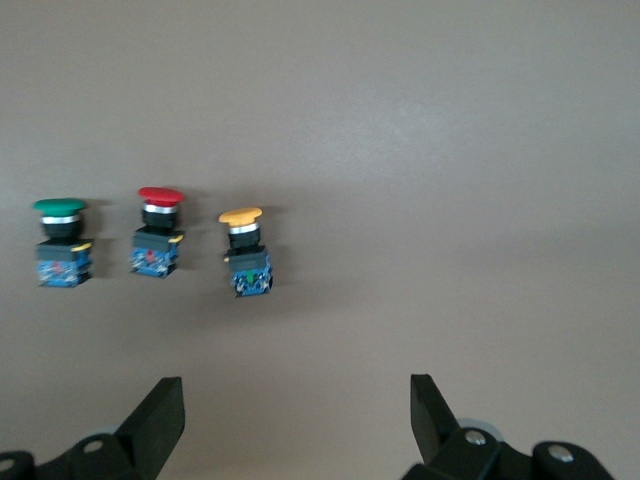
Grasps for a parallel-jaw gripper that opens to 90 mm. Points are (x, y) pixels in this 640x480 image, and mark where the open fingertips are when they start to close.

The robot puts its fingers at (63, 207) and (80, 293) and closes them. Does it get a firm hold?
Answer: No

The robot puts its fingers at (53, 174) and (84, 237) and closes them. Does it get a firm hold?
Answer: No

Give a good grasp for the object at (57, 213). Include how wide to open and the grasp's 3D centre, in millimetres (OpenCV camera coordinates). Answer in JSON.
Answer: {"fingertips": [[40, 238], [102, 243]], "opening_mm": 58, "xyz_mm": [-238, -1, 365]}

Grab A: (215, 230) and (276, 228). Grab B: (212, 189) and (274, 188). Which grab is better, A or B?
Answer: A

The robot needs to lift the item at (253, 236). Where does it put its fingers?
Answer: [[217, 254], [278, 247]]

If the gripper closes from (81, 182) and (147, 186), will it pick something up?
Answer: No

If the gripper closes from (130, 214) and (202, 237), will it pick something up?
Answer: Yes

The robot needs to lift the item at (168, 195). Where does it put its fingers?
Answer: [[132, 224], [195, 237]]

